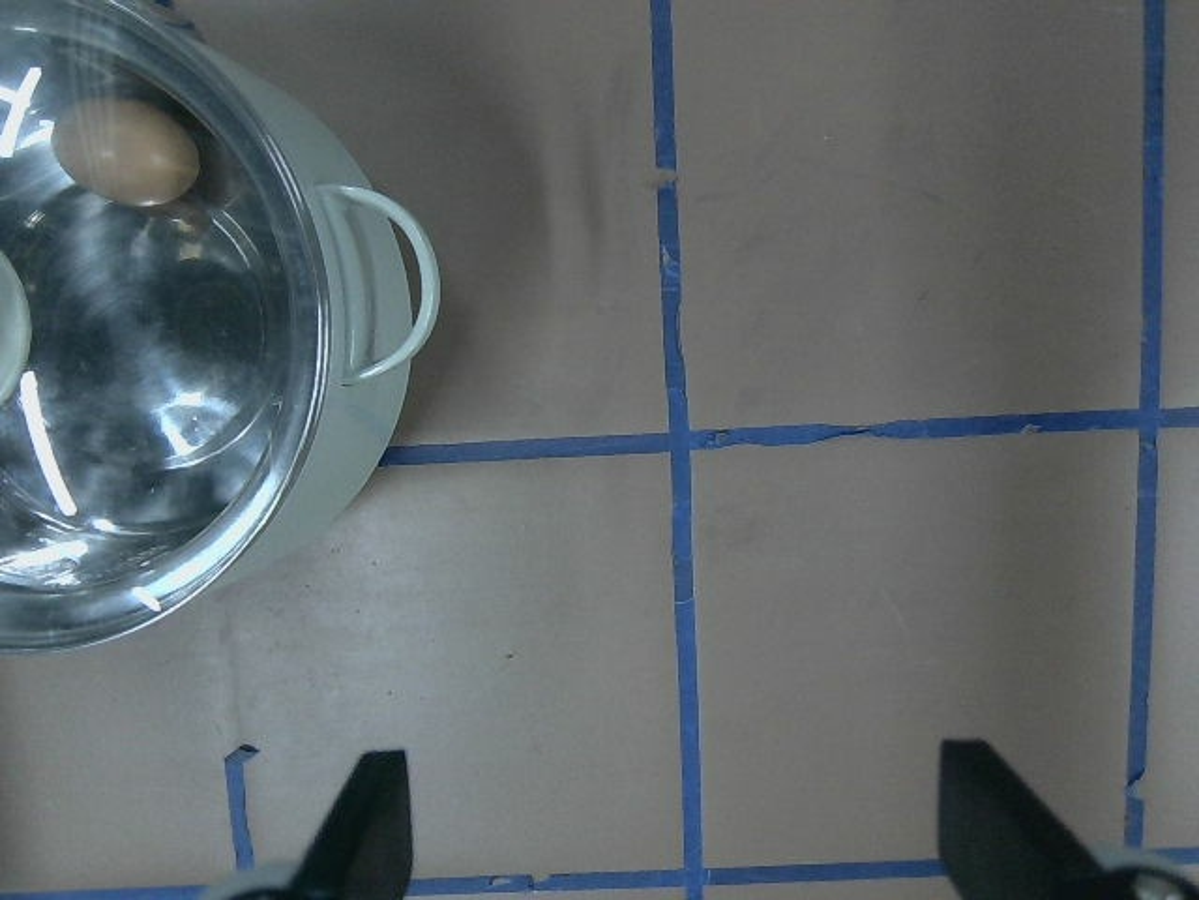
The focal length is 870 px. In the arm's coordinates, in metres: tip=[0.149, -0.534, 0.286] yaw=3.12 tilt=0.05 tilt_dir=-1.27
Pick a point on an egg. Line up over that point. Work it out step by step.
Egg: at (122, 149)
Going straight down, the gripper lands at: (638, 529)
Offset right in the picture ≈ -0.211 m
Offset up in the picture ≈ 0.175 m
Picture right, in the arm's axes = (cos(yaw), sin(yaw)) = (cos(3.12), sin(3.12)) = (-1.000, 0.022)
Picture up, in the arm's axes = (-sin(yaw), cos(yaw)) = (-0.022, -1.000)
Move = offset right × picture right + offset up × picture up = -0.211 × (-1.000, 0.022) + 0.175 × (-0.022, -1.000) = (0.207, -0.180) m
Goal = tip + move = (0.149, -0.534) + (0.207, -0.180) = (0.356, -0.714) m
Length of the move = √(0.207² + (-0.180)²) = 0.274 m
Lined up before moving (within 0.02 m)? 0.274 ≥ 0.02, so no
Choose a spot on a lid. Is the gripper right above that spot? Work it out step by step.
Lid: at (163, 338)
Going straight down, the gripper lands at: (638, 529)
Offset right in the picture ≈ -0.215 m
Offset up in the picture ≈ 0.099 m
Picture right, in the arm's axes = (cos(yaw), sin(yaw)) = (cos(3.12), sin(3.12)) = (-1.000, 0.022)
Picture up, in the arm's axes = (-sin(yaw), cos(yaw)) = (-0.022, -1.000)
Move = offset right × picture right + offset up × picture up = -0.215 × (-1.000, 0.022) + 0.099 × (-0.022, -1.000) = (0.213, -0.104) m
Goal = tip + move = (0.149, -0.534) + (0.213, -0.104) = (0.362, -0.638) m
Length of the move = √(0.213² + (-0.104)²) = 0.237 m
Lined up (within 0.02 m)? 0.237 ≥ 0.02, so no
